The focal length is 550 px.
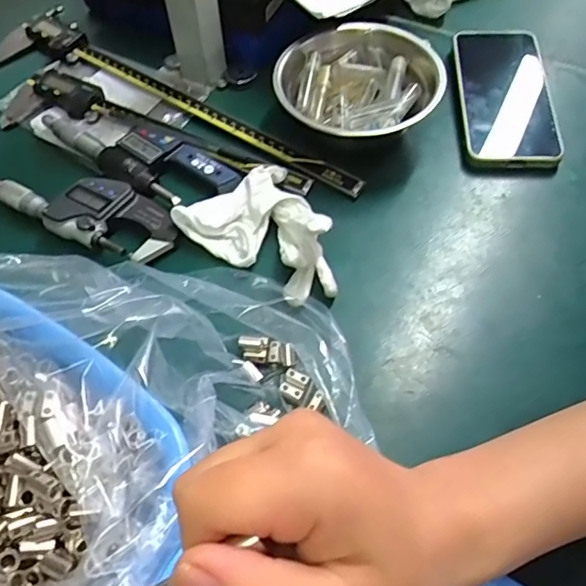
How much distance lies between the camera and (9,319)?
0.29 meters

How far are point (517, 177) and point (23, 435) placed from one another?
380 millimetres

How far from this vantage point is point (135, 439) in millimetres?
254

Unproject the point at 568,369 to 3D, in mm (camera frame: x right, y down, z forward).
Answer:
(175, 48, 348)

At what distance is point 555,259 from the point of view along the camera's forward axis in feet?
1.26

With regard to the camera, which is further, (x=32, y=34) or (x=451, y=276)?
(x=32, y=34)

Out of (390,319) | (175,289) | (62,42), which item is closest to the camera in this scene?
(175,289)

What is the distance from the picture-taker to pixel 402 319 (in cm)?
36.5

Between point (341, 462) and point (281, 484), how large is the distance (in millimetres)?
20

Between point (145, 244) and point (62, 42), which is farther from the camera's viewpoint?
point (62, 42)

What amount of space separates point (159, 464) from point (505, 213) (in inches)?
12.02

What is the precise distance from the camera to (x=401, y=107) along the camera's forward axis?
1.387 ft

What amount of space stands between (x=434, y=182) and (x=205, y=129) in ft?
0.64

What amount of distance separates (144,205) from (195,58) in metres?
0.15

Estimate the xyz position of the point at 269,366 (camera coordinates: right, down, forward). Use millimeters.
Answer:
(-15, 46, 344)

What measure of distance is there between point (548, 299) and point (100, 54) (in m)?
0.44

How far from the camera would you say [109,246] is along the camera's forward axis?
0.39 metres

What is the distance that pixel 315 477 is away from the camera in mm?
157

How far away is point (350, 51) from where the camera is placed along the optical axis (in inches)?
18.05

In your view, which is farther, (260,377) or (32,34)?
(32,34)

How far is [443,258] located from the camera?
0.39 metres

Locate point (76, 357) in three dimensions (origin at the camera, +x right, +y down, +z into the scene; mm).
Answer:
(-112, 33, 283)

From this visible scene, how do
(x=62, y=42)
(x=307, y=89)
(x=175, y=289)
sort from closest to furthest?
(x=175, y=289)
(x=307, y=89)
(x=62, y=42)
